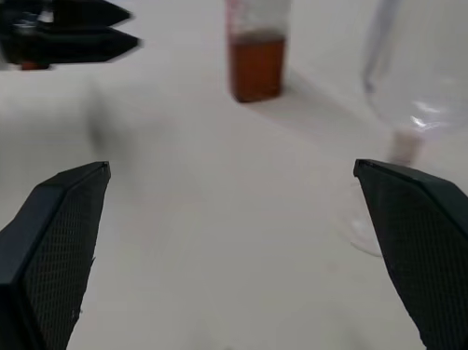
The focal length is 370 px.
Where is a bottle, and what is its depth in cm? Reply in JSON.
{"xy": [256, 18], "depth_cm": 32.1}
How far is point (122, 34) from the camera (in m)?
0.28
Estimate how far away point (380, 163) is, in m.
0.10
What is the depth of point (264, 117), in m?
0.36
